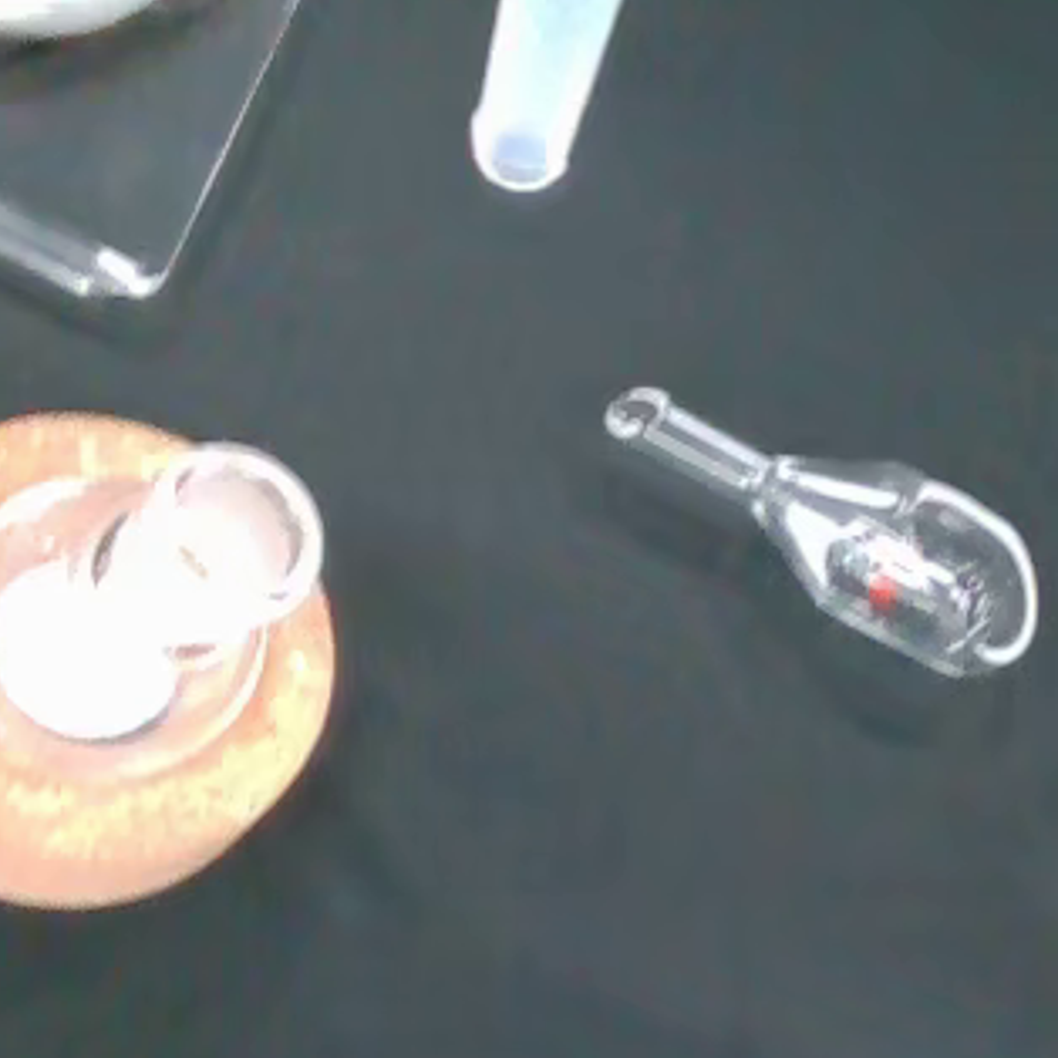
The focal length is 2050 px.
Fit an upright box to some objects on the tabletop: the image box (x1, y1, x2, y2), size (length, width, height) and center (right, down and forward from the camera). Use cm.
1. small clear glass flask: [606, 387, 1038, 677]; [10.5, 3.1, 2.2]; [6.7, 0.0, 44.9] cm

